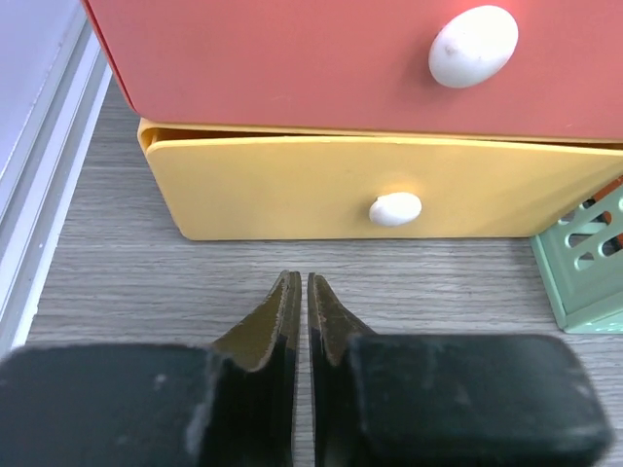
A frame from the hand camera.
Work out which of the point at (538, 215) and the point at (143, 59) is closer to the camera.
(A) the point at (538, 215)
(B) the point at (143, 59)
-> B
For this image, is the camera closer to the point at (169, 25) or not, when compared with the point at (132, 321)?
(A) Yes
(B) No
-> A
Find the distance between the point at (393, 132) and the camera.
(A) 24 cm
(B) 12 cm
-> B
how far away is the point at (169, 25) from the point at (538, 215)
(A) 9 cm
(B) 17 cm
-> B
Estimate the true distance between the point at (393, 132) and the point at (143, 59).
(A) 7 cm
(B) 11 cm
(C) 15 cm
(D) 5 cm
-> A
